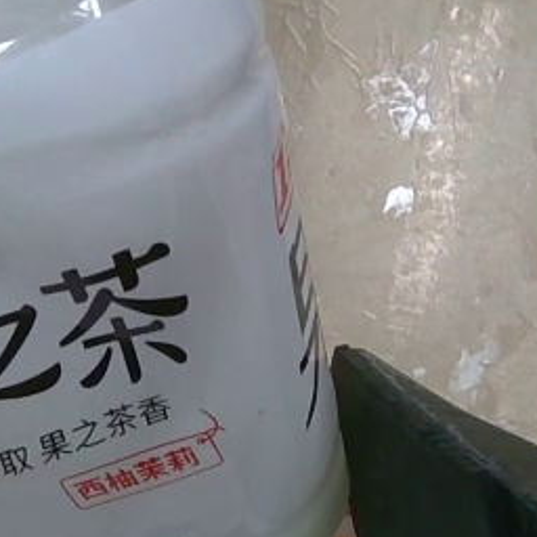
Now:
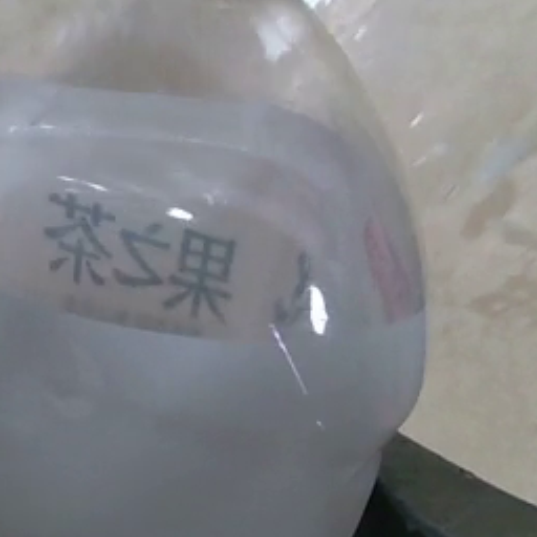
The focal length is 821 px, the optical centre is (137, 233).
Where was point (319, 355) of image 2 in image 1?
moved
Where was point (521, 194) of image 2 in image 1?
[502, 392]
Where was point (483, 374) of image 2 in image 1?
out of view
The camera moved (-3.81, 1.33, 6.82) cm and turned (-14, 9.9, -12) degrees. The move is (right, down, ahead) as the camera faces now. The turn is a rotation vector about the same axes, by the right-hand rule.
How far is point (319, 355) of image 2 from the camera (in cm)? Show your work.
Same point in image 1: it moved, so can't triangulate
Depth by eye ≈ 8.0 cm
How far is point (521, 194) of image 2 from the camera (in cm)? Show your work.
Same point in image 1: (502, 392)
Lens distortion: small
Corrected for the turn = (502, 392) rotated by (14, -9.9, 12) degrees = (319, 240)
Shift in x = 319 - 521 = -202 px
Pixels from centre = 319 - 137 = 182 px
Depth = (focal length × move right - pixels from centre × move ahead) / shift = (821 × (-3.81) - 182 × 6.82) / (-202) = (-3128.01 - 1241.24) / (-202) = -4369.25 / (-202) = 21.6 cm
